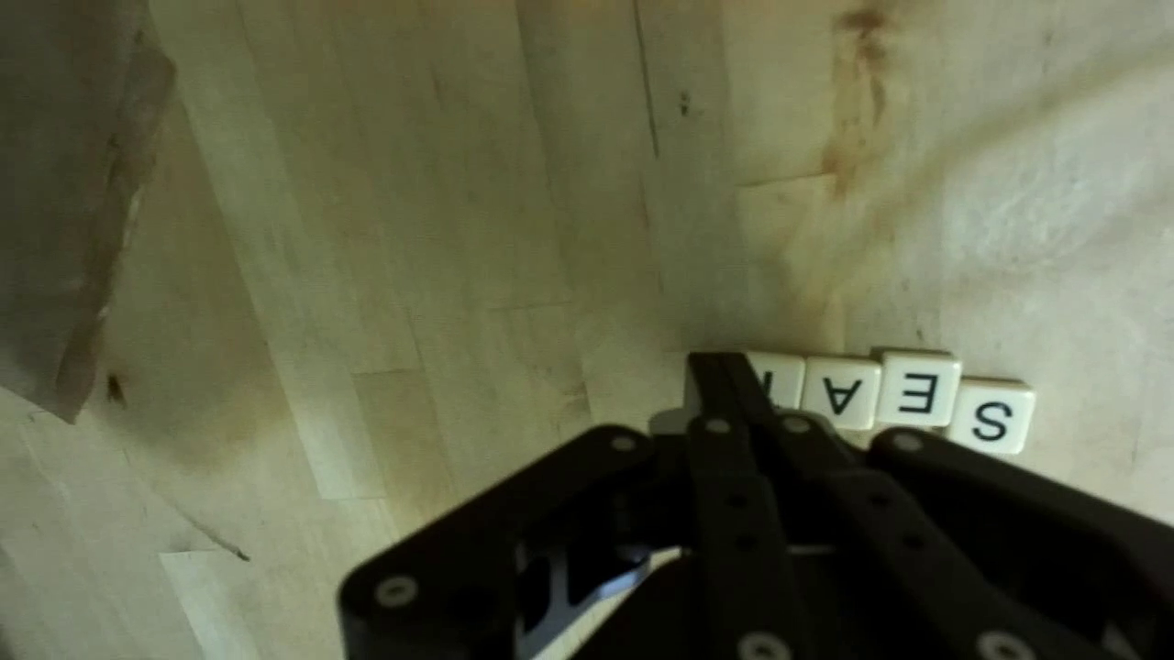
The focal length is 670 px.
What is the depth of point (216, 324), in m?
0.200
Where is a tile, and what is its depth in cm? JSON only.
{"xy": [841, 388], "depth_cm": 17.7}
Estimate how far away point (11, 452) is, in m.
0.230
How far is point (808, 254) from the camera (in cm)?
16.8
